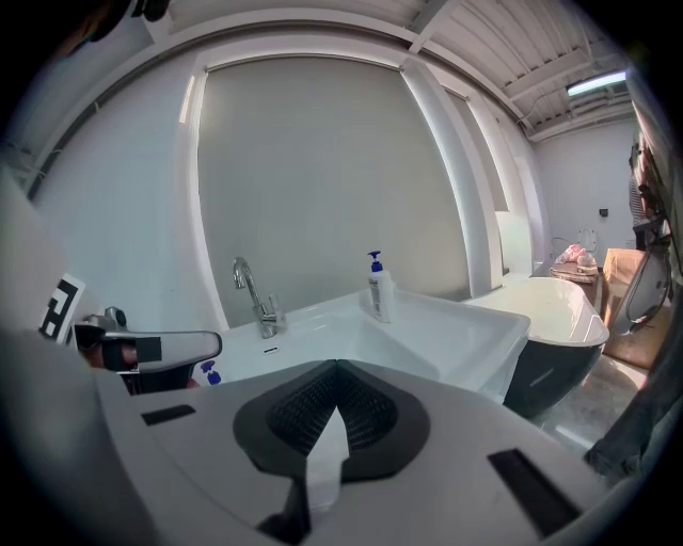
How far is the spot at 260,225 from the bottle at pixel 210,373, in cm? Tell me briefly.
approx 56.3 centimetres
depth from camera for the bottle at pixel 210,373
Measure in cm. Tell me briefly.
The camera is 28.5 centimetres from the bottle at pixel 210,373.
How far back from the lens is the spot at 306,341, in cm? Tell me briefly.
About 45.9 centimetres from the camera.
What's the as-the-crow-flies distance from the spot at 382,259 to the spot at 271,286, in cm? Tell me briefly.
Looks like 54.4 centimetres.
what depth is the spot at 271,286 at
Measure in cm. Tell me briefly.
Roughly 65.6 centimetres.
